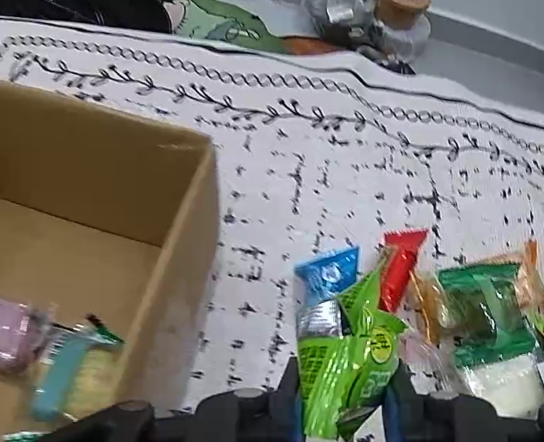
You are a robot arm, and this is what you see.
How far does the spot at (348, 258) lie from the point of view of this shot?
(A) 6.0 in (B) 3.1 in (C) 1.6 in (D) 11.5 in

D

Which would the camera see as farther away: the spot at (328, 76) or the spot at (270, 322)?
(A) the spot at (328, 76) (B) the spot at (270, 322)

A

How far away does the spot at (121, 233) sit from the point where this was shot?
(A) 11.9 in (B) 5.4 in (C) 25.9 in

A

Could you estimate how far the spot at (510, 24) is from the camera?
(A) 76.0 in (B) 49.8 in (C) 115.8 in

B

